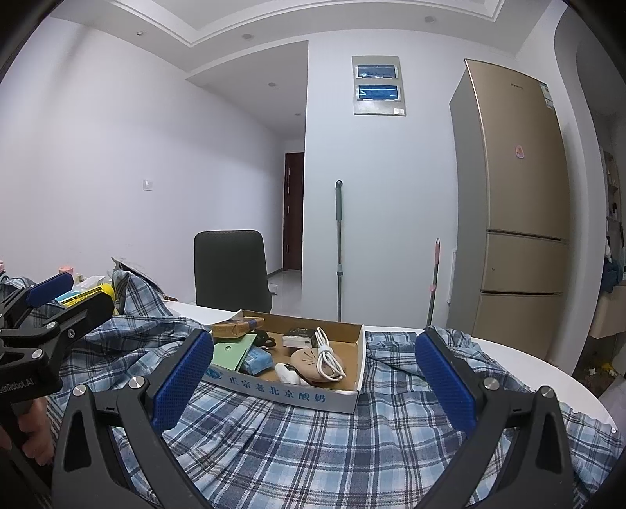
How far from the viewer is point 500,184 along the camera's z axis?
71.7 cm

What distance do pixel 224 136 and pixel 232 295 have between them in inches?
86.39

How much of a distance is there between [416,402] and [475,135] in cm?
110.5

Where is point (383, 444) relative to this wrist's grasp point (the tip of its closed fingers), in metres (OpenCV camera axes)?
(0.074, 0.155, 0.062)

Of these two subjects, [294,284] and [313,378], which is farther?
[294,284]

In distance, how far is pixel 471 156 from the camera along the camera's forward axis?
0.896 m

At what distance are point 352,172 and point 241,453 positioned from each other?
143.8cm

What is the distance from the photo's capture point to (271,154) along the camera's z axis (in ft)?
12.043

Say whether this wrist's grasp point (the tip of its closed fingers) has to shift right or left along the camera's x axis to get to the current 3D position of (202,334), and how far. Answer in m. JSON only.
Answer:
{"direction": "left", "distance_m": 0.050}

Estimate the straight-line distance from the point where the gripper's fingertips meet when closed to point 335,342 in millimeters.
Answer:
317

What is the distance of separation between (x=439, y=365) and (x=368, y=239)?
4.499 feet

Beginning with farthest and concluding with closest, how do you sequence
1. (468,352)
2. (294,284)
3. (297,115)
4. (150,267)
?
(294,284)
(297,115)
(150,267)
(468,352)

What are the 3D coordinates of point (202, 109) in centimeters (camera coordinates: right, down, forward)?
(-116.5, -162.2, 198.9)

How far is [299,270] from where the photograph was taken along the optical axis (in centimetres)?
440.3

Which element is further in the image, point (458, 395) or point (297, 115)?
point (297, 115)

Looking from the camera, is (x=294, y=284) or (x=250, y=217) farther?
(x=294, y=284)

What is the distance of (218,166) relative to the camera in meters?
2.460

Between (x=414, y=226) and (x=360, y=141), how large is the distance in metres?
0.615

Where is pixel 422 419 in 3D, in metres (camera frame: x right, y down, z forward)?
(0.134, 0.190, 0.222)

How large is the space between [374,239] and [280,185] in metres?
3.196

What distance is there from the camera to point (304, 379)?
0.961 ft

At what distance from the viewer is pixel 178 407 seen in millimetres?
67

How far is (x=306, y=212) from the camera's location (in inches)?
58.77

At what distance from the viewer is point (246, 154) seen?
298.9cm

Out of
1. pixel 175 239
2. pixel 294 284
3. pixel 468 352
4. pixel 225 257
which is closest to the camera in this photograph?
pixel 468 352

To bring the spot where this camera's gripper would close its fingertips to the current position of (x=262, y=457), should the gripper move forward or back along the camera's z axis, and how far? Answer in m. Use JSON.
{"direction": "forward", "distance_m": 0.048}

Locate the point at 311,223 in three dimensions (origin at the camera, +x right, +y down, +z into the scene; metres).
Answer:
(-0.004, -0.236, 1.494)
